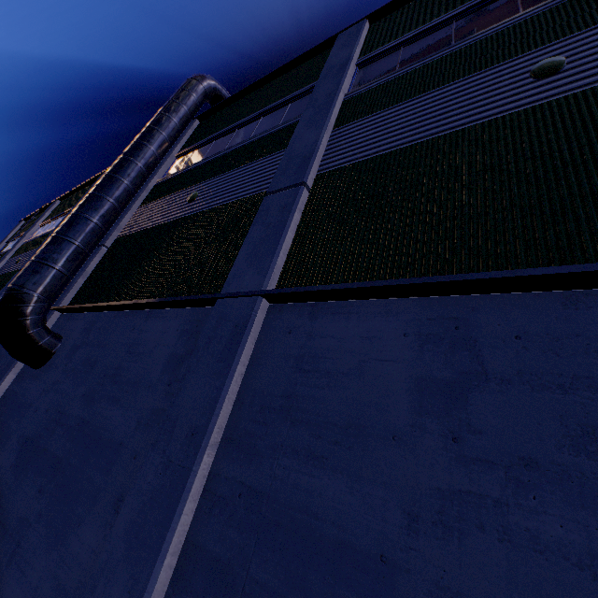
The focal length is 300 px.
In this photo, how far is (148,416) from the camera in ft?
14.9

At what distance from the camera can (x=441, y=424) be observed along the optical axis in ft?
8.51

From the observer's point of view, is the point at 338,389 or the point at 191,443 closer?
the point at 338,389

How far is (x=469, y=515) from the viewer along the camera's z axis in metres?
2.20

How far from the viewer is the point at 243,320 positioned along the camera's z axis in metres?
4.32

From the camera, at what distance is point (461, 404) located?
8.54 ft

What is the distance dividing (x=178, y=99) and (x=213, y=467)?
12599mm

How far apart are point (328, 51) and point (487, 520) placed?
40.6 feet

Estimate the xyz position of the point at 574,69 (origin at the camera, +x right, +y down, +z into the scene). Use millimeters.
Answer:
(3724, -3105, 4047)

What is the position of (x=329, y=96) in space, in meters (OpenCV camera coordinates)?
(0.73, -4.87, 7.19)

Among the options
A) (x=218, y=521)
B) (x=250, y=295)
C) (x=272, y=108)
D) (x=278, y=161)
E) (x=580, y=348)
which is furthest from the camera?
(x=272, y=108)

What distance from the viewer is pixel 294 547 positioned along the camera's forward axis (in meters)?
2.64

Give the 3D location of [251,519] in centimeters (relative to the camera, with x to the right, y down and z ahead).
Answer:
(-47, 218, 295)

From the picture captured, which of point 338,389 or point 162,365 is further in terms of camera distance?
point 162,365

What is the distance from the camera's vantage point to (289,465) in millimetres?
3061

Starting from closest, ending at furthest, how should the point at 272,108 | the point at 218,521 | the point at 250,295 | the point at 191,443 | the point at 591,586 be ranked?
the point at 591,586
the point at 218,521
the point at 191,443
the point at 250,295
the point at 272,108

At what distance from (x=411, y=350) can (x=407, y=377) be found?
0.29 m

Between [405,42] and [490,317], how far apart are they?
7909mm

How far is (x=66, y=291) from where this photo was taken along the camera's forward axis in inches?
360

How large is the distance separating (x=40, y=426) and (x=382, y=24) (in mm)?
13219

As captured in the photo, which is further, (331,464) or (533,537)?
(331,464)

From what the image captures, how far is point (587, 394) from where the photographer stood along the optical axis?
2234mm

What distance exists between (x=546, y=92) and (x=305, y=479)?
18.9ft
